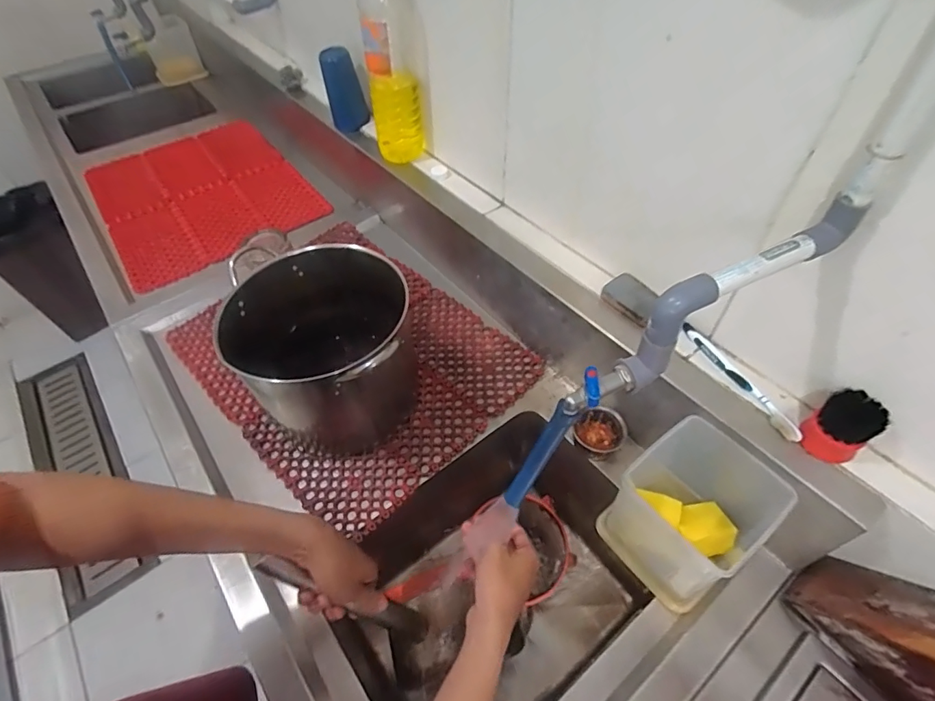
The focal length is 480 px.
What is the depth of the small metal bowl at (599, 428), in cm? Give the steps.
Endpoints: (581, 417), (621, 446)
Physical span ≈ 7.2 cm
Span in the image = √((621 − 581)² + (446 − 417)²) = 49 px
Distance = focal length × physical span ÷ span in the image = 480 × 7.2 ÷ 49 = 70.5 cm
